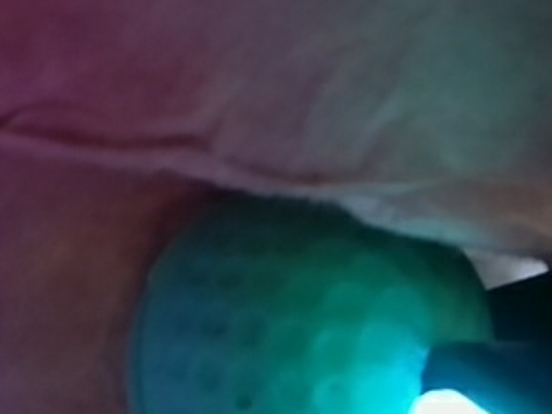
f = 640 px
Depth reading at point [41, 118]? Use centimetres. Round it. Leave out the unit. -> 8
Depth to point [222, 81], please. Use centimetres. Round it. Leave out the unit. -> 9
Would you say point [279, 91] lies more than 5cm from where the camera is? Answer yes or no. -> yes
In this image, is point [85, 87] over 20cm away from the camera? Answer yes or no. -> no
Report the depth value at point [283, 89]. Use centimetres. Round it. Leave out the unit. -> 9
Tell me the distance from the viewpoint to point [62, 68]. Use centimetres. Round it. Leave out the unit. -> 8
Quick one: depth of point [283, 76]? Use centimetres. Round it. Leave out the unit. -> 9
